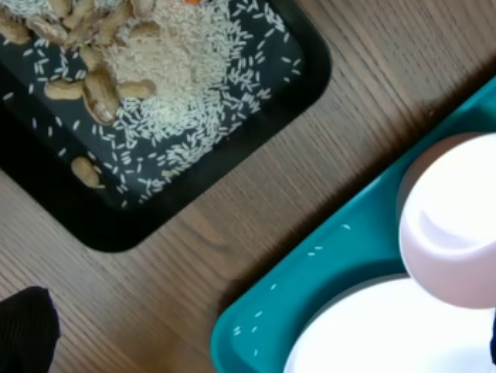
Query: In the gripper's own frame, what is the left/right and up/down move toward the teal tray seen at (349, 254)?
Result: right: 2.1 inches and down: 5.6 inches
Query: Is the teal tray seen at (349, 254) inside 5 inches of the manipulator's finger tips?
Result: nope
